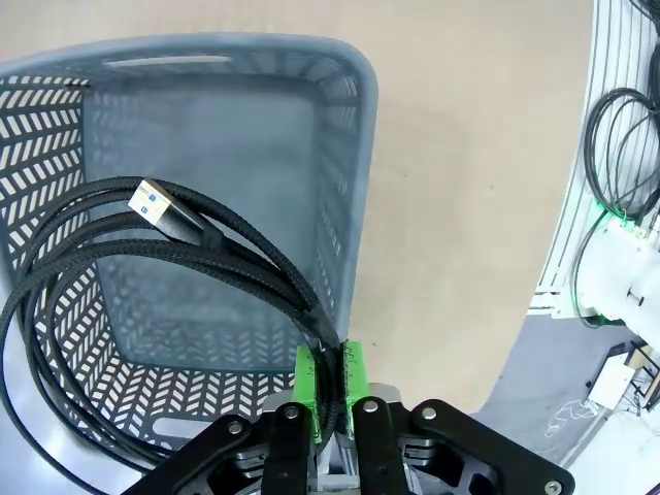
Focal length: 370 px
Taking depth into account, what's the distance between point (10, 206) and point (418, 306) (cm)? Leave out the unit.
36.1
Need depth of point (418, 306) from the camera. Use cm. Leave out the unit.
36.9
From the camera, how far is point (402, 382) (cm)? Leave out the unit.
41.5
